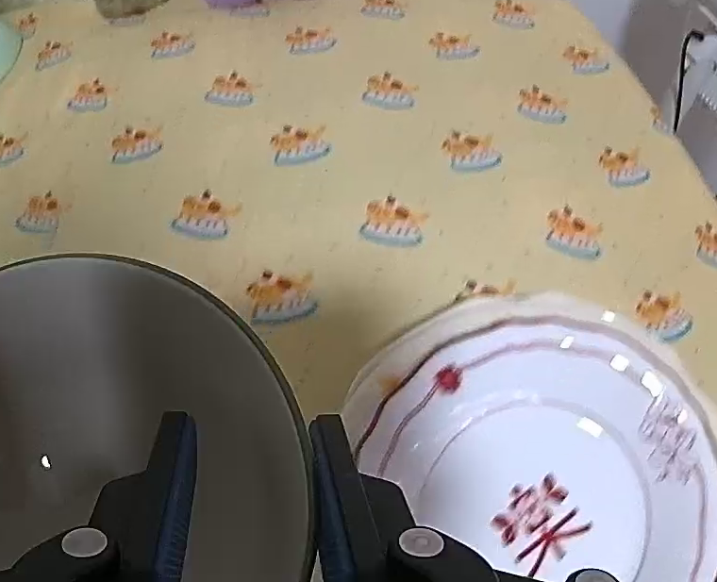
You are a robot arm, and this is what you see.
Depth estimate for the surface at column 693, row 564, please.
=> Approximately 20.7 centimeters
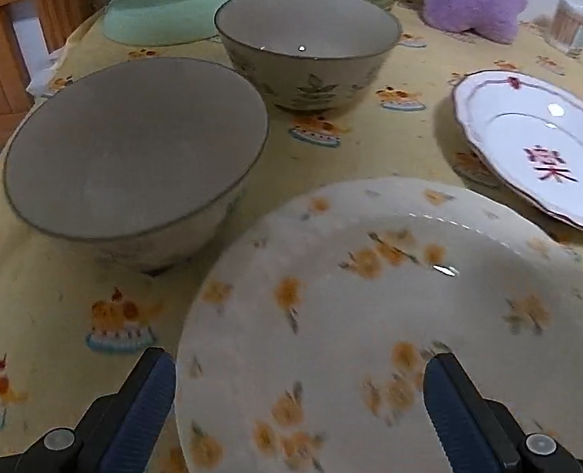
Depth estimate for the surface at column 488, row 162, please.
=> Approximately 23.5 centimeters
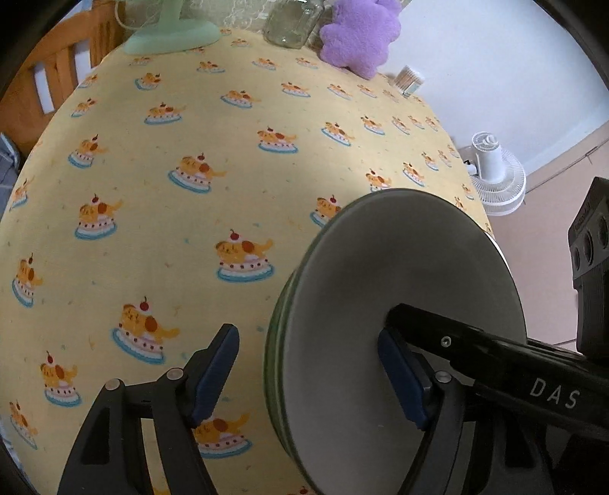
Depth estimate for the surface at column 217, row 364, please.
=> Approximately 8.4 centimeters
